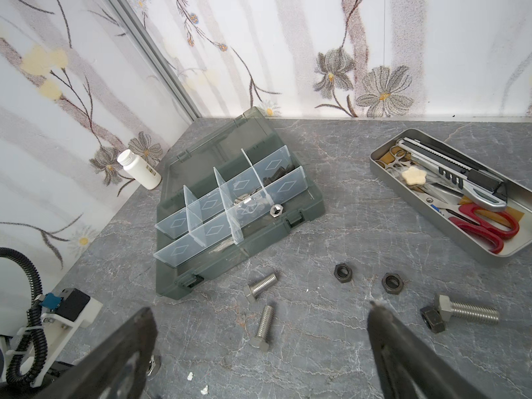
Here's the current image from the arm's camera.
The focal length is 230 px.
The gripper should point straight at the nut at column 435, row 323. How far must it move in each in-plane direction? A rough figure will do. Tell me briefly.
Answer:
About 7 inches right and 5 inches down.
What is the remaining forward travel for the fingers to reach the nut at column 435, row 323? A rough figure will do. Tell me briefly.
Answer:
Roughly 3 inches ahead of the tips.
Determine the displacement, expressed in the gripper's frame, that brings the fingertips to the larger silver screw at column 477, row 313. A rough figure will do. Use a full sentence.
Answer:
Move the gripper 9 inches right, 5 inches down and 3 inches forward.
